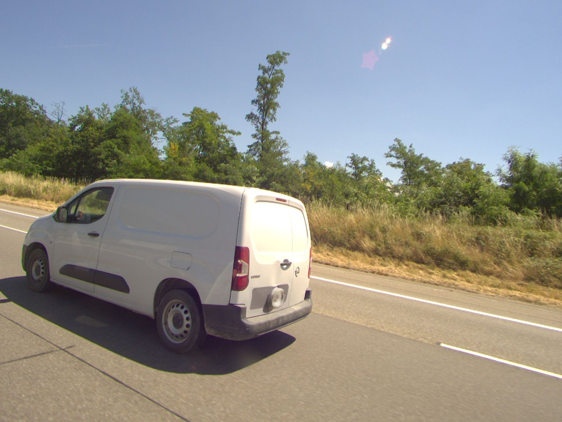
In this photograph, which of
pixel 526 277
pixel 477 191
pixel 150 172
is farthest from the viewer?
pixel 150 172

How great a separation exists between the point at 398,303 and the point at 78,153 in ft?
151

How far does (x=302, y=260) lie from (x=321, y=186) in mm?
23008

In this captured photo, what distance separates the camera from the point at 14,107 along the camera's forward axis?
72245 millimetres

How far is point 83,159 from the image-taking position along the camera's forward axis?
43252 mm

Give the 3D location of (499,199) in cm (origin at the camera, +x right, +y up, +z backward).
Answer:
(1250, 62, -2001)

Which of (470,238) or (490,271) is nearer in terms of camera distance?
(490,271)

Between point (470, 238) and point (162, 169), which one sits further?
point (162, 169)

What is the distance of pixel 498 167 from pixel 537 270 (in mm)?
14455

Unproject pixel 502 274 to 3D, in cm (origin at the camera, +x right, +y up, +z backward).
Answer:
(824, -228, -1295)

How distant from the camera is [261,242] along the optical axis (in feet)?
10.7

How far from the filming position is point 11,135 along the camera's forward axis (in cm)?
7155

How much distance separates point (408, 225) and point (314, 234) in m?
13.8

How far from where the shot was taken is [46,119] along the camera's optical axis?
76.4 m

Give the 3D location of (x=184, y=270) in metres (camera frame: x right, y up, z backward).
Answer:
(-1.01, -0.60, -3.58)

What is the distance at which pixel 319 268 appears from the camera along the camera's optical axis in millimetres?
2913

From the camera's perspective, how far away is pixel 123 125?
42865 millimetres

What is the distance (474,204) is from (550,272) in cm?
1310

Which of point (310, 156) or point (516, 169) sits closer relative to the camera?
point (516, 169)

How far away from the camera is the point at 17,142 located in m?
59.6

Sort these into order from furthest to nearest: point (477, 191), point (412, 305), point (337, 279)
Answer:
point (477, 191)
point (412, 305)
point (337, 279)

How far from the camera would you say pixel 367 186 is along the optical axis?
2245 cm

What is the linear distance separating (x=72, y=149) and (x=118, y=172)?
10759 millimetres
